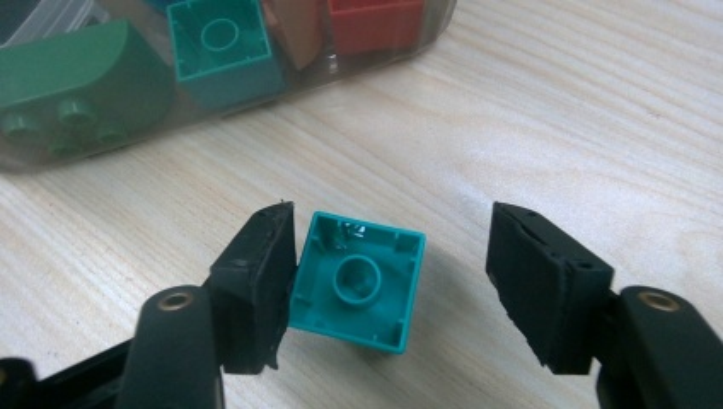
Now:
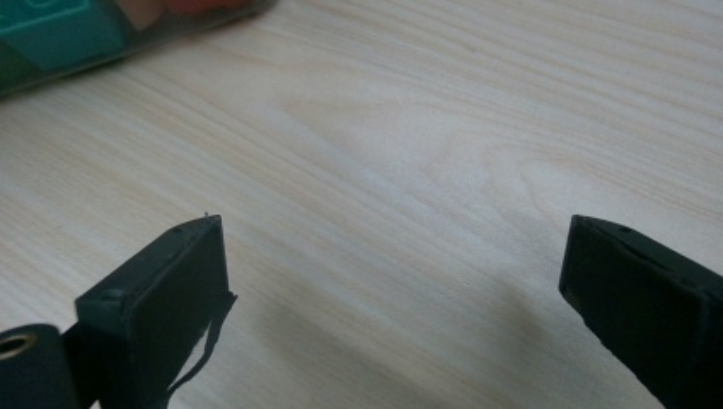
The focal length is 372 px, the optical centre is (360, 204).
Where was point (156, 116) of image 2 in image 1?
[317, 166]
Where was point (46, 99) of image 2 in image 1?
[200, 137]
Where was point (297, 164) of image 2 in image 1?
[476, 235]
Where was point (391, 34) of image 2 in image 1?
[564, 89]
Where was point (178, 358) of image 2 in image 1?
on the gripper
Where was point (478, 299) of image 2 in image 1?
out of view
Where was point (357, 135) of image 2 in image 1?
[537, 207]
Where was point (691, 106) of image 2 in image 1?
out of view
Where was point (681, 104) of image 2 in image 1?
out of view
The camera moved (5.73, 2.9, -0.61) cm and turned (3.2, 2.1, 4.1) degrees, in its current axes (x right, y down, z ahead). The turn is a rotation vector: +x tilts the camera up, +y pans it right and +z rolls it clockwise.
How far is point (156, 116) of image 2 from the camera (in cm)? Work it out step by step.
In image 1: (317, 166)
Lens distortion: small
Corrected for the turn = (317, 166) rotated by (-3.2, -2.1, -4.1) degrees = (301, 190)
Shift in x = 301 - 156 = 145 px
Pixels from centre = 301 - 360 = -59 px
Depth = (focal length * move right - pixels from centre * move ahead) / shift = (372 * 5.73 - (-59) * (-0.61)) / 145 = (2131.56 - 35.99) / 145 = 2095.57 / 145 = 14.5 cm
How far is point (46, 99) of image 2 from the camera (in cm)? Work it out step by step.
In image 1: (200, 137)
Lens distortion: small
Corrected for the turn = (200, 137) rotated by (-3.2, -2.1, -4.1) degrees = (181, 169)
Shift in x = 181 - 46 = 135 px
Pixels from centre = 181 - 360 = -179 px
Depth = (focal length * move right - pixels from centre * move ahead) / shift = (372 * 5.73 - (-179) * (-0.61)) / 135 = (2131.56 - 109.19) / 135 = 2022.37 / 135 = 15.0 cm
